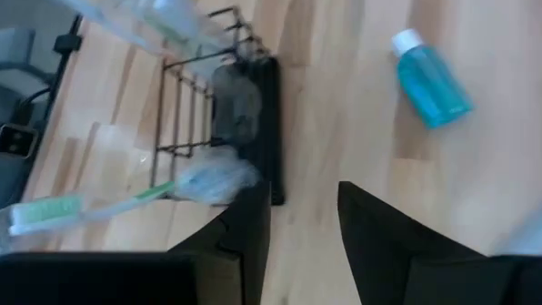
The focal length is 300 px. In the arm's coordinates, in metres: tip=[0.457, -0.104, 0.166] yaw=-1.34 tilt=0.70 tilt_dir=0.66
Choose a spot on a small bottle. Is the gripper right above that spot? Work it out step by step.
Small bottle: pixel (436, 95)
Spot straight below the gripper: (352, 211)
Offset right in the image: about 0.079 m
Offset up in the image: about 0.093 m
Image right, in the arm's axes = (cos(yaw), sin(yaw)) = (cos(-1.34), sin(-1.34)) = (0.229, -0.973)
Image up, in the arm's axes = (-sin(yaw), cos(yaw)) = (0.973, 0.229)
Move = offset right * image right + offset up * image up = 0.079 * (0.229, -0.973) + 0.093 * (0.973, 0.229) = (0.109, -0.056) m
New position = tip + move = (0.457, -0.104) + (0.109, -0.056) = (0.566, -0.160) m
Distance to move = sqrt(0.109^2 + (-0.056)^2) = 0.123 m
Lined up (within 0.02 m)? 0.123 >= 0.02, so no
